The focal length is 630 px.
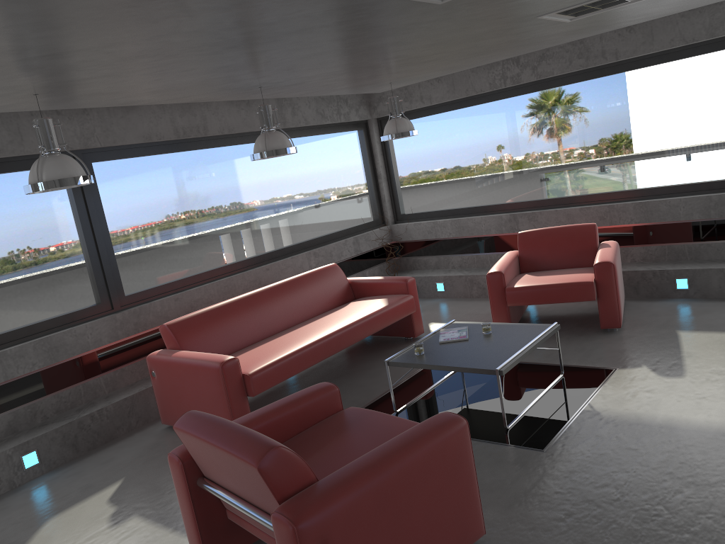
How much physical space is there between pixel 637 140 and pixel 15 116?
6040 mm

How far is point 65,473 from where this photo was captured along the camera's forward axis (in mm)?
4816

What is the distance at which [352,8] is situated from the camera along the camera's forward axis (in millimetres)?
3028

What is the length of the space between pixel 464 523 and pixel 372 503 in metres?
0.62

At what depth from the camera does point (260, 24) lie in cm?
302

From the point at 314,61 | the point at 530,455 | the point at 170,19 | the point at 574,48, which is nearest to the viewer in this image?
the point at 170,19

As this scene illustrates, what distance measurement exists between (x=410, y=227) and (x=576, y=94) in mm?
2749

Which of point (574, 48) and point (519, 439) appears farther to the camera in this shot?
point (574, 48)

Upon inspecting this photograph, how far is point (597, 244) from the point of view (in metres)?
6.36

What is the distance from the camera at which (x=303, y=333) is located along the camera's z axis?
5.59 metres

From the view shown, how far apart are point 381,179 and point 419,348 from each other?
449cm

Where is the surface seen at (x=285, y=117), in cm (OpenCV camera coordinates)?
(-91, -182, 741)

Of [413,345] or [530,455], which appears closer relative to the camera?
[530,455]

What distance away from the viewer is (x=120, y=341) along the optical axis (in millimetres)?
5744

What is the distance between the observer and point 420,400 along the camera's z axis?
4.97m

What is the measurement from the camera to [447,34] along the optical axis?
421cm

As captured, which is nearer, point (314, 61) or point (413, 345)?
point (314, 61)

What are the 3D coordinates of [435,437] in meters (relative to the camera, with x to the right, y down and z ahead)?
(0.33, 0.75, 2.83)

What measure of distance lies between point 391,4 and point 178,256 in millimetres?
4046

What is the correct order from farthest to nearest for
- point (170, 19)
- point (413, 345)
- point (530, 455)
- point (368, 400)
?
point (368, 400), point (413, 345), point (530, 455), point (170, 19)

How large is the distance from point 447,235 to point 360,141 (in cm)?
179

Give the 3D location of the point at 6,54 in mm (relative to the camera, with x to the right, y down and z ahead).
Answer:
(-1551, -946, 2737)

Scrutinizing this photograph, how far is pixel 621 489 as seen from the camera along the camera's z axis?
10.8 feet
